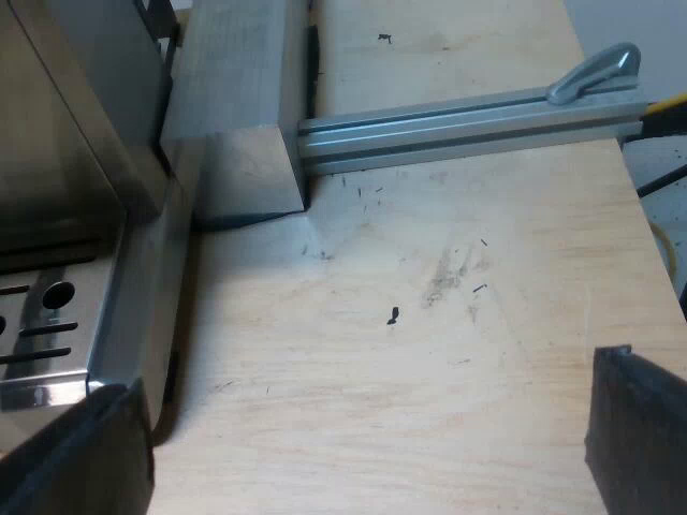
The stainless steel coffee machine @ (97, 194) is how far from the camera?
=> 39.7 cm.
